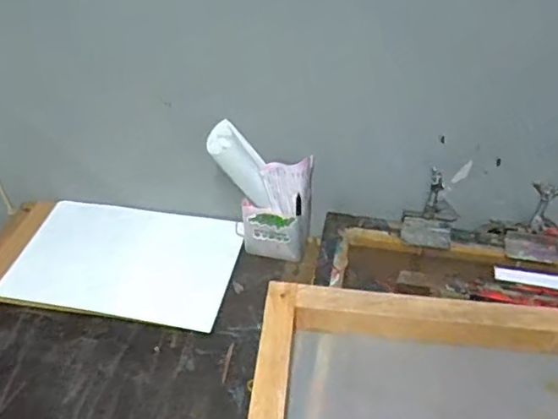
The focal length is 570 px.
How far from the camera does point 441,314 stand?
560 mm

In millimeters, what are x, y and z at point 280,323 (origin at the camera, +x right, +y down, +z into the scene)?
(1, 112, 552)

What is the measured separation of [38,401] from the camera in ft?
2.279

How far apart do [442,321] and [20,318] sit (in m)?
0.572

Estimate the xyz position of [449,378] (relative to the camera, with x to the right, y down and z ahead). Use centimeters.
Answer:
(16.5, 16.5, 54.9)

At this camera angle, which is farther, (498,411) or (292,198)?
(292,198)

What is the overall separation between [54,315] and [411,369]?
0.504 m

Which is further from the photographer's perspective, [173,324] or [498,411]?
[173,324]

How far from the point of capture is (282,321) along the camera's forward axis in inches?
21.79

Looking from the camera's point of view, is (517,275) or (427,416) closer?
(427,416)

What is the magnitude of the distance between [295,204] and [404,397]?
348 mm

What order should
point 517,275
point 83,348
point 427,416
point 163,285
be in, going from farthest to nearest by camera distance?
point 163,285 > point 83,348 > point 517,275 > point 427,416

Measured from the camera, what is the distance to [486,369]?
554 mm

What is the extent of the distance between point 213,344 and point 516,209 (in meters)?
0.463

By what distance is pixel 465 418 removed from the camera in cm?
52.0

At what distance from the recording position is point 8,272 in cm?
84.9

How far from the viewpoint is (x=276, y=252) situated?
854mm

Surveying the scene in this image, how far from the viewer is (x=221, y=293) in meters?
0.824

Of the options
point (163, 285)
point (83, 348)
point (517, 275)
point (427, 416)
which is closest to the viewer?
point (427, 416)

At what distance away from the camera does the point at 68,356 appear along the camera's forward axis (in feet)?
2.435

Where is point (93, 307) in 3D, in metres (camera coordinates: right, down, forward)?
(-0.264, 0.139, 0.804)

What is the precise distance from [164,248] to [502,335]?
0.527m

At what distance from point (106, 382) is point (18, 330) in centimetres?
15.8
